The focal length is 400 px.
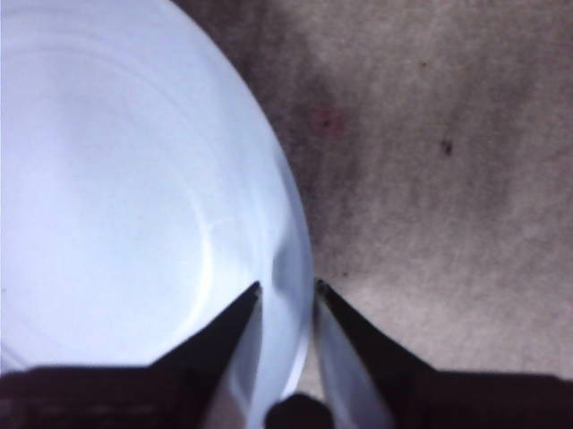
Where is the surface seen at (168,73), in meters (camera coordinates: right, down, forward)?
(-0.040, -0.045, 0.130)

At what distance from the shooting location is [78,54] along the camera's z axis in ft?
0.444

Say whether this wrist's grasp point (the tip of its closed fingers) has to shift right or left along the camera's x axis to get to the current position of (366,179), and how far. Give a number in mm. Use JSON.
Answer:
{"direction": "right", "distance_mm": 24}

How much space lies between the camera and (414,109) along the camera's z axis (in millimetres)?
123

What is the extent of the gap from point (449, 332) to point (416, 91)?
0.082 metres

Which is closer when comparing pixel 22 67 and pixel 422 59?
pixel 422 59

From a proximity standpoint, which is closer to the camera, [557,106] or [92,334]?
[557,106]

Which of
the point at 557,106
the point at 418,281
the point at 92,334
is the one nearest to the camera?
the point at 557,106

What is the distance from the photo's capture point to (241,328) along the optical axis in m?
0.098

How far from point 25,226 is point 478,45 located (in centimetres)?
17.5

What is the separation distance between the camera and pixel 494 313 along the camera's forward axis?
0.135 m

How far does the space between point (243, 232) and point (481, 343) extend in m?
0.090

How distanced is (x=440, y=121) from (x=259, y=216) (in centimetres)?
6.5

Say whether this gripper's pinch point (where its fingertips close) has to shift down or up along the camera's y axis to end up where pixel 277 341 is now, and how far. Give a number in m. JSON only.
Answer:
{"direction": "down", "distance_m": 0.018}

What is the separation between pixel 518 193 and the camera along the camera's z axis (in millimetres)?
124

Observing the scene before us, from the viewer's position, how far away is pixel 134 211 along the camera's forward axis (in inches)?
5.89

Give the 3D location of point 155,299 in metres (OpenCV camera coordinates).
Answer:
(-0.055, 0.034, 0.160)

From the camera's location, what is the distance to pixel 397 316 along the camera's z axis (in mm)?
144

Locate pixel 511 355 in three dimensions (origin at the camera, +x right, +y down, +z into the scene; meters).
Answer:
(0.074, 0.049, 0.138)

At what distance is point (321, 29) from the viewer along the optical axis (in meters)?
0.123

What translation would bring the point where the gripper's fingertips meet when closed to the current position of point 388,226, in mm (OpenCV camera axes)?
(32, -21, 2)

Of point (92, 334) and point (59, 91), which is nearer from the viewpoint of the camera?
point (59, 91)

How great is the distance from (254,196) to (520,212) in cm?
8.4

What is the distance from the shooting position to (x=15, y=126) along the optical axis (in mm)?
148

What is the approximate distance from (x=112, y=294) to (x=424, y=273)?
0.122 metres

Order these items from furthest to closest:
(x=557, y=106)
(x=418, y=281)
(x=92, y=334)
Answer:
(x=92, y=334)
(x=418, y=281)
(x=557, y=106)

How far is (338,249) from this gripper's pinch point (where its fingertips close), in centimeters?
2.2
